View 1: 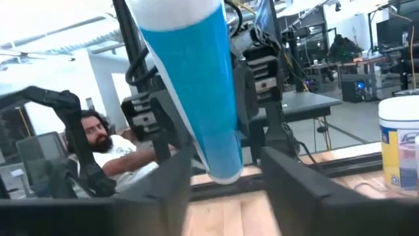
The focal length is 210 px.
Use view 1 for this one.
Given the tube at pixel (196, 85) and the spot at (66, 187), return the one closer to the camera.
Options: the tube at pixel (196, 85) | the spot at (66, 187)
the tube at pixel (196, 85)
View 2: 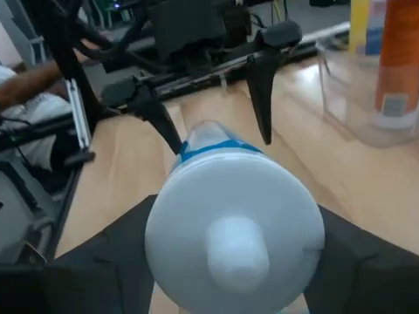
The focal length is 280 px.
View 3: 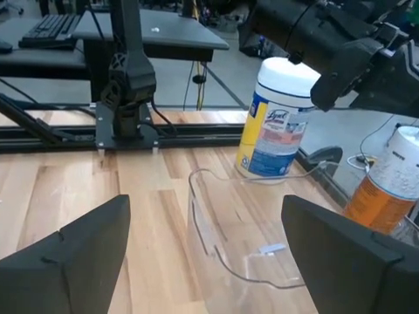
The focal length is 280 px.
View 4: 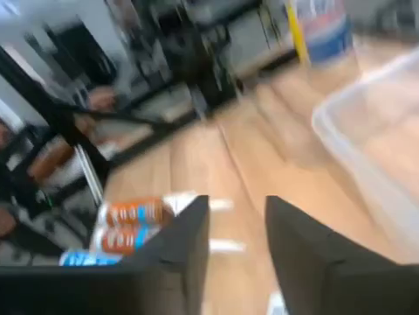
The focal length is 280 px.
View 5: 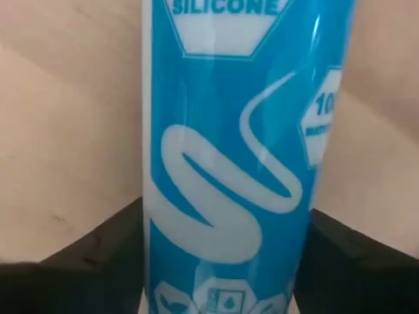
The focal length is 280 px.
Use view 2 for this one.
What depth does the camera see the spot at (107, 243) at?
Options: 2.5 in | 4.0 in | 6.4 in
2.5 in
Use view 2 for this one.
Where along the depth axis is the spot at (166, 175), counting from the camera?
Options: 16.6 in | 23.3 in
16.6 in
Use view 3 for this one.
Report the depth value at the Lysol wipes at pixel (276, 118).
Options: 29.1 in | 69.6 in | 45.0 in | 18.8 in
18.8 in
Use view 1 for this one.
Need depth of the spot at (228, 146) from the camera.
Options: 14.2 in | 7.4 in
7.4 in
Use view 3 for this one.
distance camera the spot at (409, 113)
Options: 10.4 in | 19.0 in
10.4 in
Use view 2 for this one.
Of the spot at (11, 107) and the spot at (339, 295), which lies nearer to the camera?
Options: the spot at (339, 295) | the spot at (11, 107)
the spot at (339, 295)
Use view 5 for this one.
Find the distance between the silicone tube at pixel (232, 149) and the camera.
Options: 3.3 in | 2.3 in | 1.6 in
2.3 in
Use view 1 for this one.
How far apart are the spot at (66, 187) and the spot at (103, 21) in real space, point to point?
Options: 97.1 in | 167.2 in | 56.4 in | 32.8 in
167.2 in
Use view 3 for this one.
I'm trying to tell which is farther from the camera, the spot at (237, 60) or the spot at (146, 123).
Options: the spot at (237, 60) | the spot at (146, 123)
the spot at (237, 60)
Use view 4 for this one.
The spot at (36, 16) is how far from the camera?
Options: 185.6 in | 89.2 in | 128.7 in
185.6 in
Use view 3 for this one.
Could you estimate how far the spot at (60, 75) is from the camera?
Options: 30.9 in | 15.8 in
30.9 in
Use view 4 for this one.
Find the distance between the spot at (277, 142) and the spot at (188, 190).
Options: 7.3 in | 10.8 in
7.3 in
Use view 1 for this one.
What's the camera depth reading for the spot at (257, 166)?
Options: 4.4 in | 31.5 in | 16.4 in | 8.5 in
31.5 in
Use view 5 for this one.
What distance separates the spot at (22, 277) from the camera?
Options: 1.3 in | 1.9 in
1.3 in
